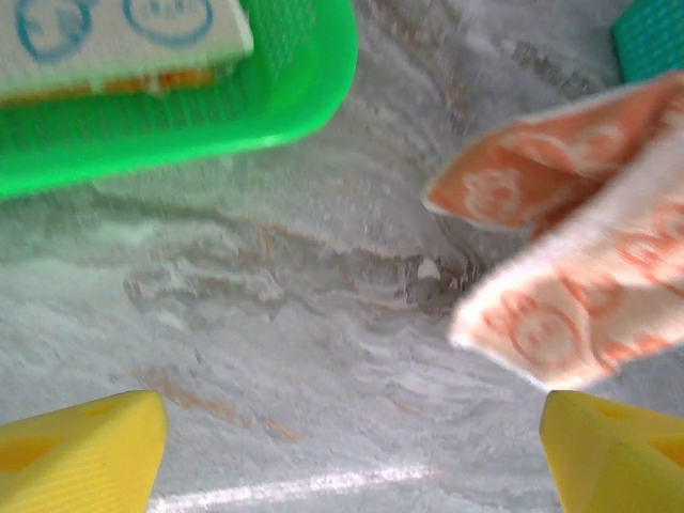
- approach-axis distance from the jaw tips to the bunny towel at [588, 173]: 14.9 cm.
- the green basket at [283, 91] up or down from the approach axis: Up.
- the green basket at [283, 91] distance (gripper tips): 24.2 cm.
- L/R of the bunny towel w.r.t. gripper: Right.
